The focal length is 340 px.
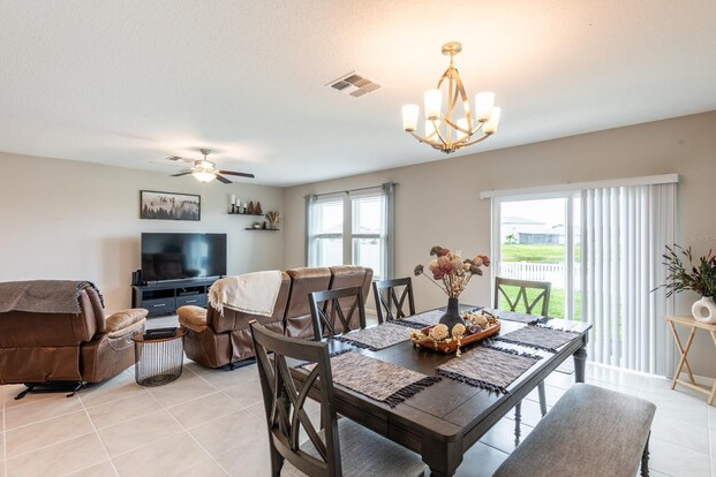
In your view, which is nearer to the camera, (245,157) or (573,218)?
(573,218)

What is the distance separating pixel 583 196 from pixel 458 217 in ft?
5.01

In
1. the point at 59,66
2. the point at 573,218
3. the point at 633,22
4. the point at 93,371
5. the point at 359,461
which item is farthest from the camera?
the point at 573,218

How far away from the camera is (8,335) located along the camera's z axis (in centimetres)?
281

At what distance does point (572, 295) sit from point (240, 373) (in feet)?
12.0

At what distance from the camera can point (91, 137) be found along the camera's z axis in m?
4.02

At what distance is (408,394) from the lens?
4.43 feet

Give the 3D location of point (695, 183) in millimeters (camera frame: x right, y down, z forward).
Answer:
(3107, -504, 3147)

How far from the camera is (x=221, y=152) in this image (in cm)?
471

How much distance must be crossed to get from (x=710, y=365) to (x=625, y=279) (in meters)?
0.96

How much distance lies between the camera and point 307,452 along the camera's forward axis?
1470 mm

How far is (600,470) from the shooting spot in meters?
1.37

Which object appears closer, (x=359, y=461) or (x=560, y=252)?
(x=359, y=461)

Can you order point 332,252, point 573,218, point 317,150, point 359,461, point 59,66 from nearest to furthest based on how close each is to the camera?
point 359,461 < point 59,66 < point 573,218 < point 317,150 < point 332,252

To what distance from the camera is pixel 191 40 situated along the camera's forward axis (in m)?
2.04

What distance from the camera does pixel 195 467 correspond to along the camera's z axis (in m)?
2.06

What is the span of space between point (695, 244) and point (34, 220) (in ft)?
26.1

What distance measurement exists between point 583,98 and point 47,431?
4.77 m

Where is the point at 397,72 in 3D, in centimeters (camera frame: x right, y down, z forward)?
(27, -116, 239)

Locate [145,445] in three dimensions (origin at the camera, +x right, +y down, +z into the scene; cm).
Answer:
(-139, 136, 226)

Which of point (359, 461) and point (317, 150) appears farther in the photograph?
point (317, 150)

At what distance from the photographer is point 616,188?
354cm

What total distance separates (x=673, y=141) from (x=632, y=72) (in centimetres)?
141
